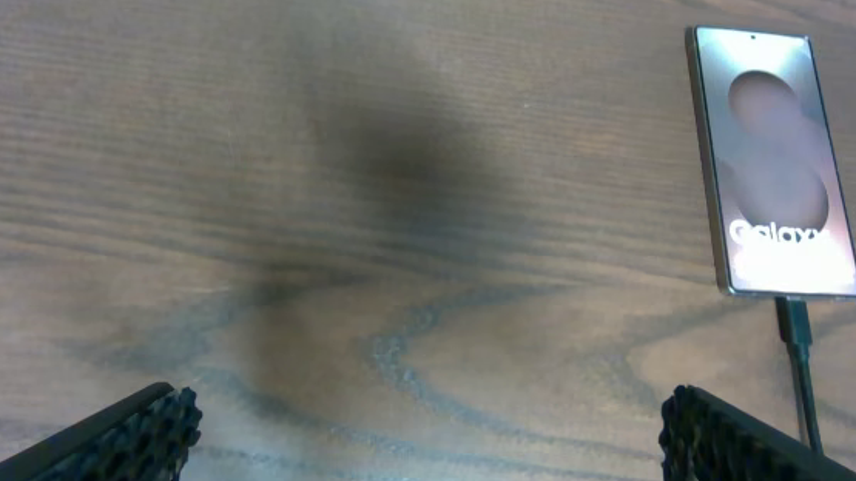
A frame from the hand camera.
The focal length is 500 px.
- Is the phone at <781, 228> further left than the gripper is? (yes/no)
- No.
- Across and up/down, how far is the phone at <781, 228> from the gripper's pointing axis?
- 19.2 cm right and 4.3 cm down.
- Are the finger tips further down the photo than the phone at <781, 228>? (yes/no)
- Yes.
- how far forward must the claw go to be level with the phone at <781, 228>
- 17.6 cm.
